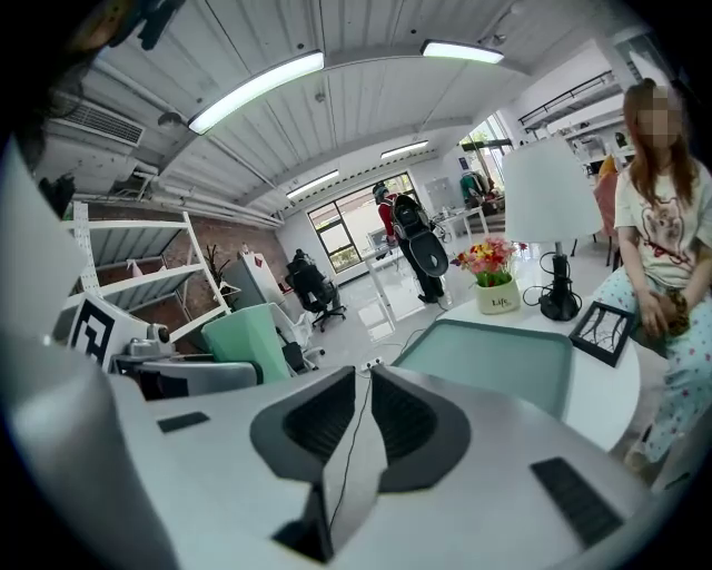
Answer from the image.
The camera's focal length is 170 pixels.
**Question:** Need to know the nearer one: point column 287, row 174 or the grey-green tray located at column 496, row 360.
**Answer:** grey-green tray located at column 496, row 360

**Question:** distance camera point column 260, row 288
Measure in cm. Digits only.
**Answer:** 201.9

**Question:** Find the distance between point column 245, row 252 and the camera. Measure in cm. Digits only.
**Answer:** 205.8

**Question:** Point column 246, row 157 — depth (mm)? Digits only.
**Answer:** 1835

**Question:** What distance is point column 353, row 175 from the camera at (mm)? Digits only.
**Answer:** 4116

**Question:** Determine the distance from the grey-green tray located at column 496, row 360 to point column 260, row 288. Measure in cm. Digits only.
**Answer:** 237.5

